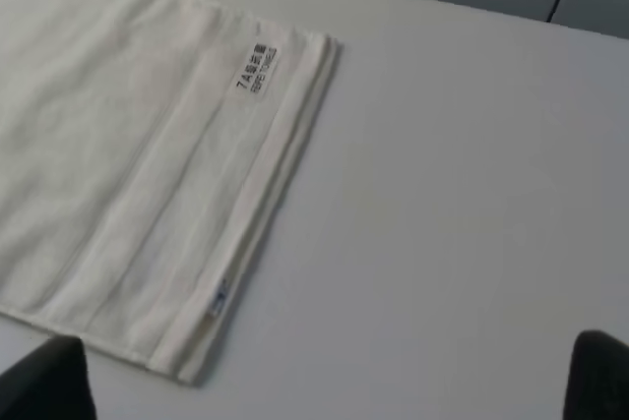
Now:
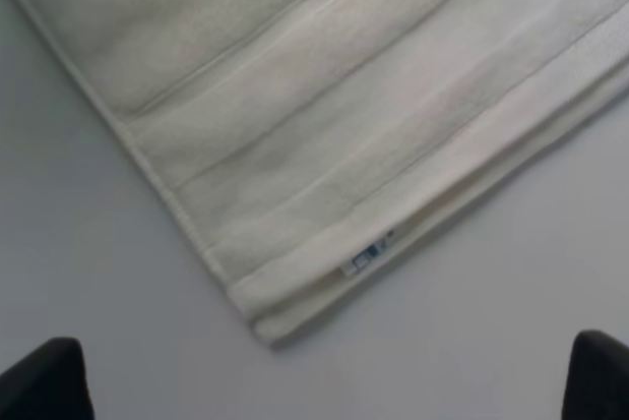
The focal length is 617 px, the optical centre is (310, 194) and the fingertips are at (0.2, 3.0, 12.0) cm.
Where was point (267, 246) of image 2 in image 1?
[160, 325]
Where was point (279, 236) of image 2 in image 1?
[164, 316]
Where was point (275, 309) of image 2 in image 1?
[185, 356]
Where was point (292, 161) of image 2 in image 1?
[149, 278]
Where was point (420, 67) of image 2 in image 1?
[192, 198]
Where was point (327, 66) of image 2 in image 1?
[142, 223]
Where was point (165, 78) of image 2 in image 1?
[49, 278]
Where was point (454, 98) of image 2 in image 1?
[216, 203]
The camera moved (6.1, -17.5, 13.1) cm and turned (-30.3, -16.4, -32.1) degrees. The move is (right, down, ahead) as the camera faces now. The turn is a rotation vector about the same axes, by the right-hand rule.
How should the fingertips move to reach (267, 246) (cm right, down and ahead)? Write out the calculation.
Same point in image 1: (160, 325)
Lens distortion: small
With the camera's turn undone = (160, 325) rotated by (30.3, 16.4, 32.1) degrees = (378, -48)
Disparity in y = -48 - 246 = -294 px
Pixels from centre = -48 - 194 = -242 px
Depth = (focal length × move down - pixels from centre × move ahead) / disparity = (617 × (-17.5) - (-242) × 13.1) / (-294) = (-10797.5 - (-3170.2)) / (-294) = -7627.3 / (-294) = 25.9 cm
Right of the camera = (x - centre x) × depth / focal length = (267 - 310) × 25.9 / 617 = -1.8 cm
Down from the camera = (y - centre y) × depth / focal length = (246 - 194) × 25.9 / 617 = 2.2 cm
From the fingertips = (right, down, depth) - fingertips = (-1.8, 2.2, 25.9) - (0.2, 3.0, 12.0) = (-2.0, -0.8, 13.9) cm
Is that point where the fingertips would close? no
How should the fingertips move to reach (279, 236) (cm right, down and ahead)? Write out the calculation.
Same point in image 1: (164, 316)
Lens distortion: small
With the camera's turn undone = (164, 316) rotated by (30.3, 16.4, 32.1) degrees = (386, -54)
Disparity in y = -54 - 236 = -290 px
Pixels from centre = -54 - 194 = -248 px
Depth = (focal length × move down - pixels from centre × move ahead) / disparity = (617 × (-17.5) - (-248) × 13.1) / (-290) = (-10797.5 - (-3248.8)) / (-290) = -7548.7 / (-290) = 26.0 cm
Right of the camera = (x - centre x) × depth / focal length = (279 - 310) × 26.0 / 617 = -1.3 cm
Down from the camera = (y - centre y) × depth / focal length = (236 - 194) × 26.0 / 617 = 1.8 cm
From the fingertips = (right, down, depth) - fingertips = (-1.3, 1.8, 26.0) - (0.2, 3.0, 12.0) = (-1.5, -1.2, 14.0) cm
Is that point where the fingertips would close? no
